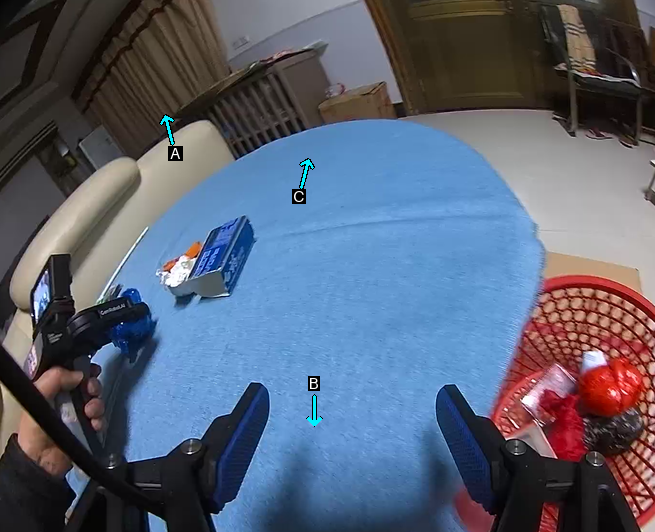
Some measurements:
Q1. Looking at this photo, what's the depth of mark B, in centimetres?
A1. 17.3 centimeters

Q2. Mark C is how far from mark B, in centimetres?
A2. 45.6 centimeters

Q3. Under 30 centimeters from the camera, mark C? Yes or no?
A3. No

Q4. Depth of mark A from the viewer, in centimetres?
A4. 294.0 centimeters

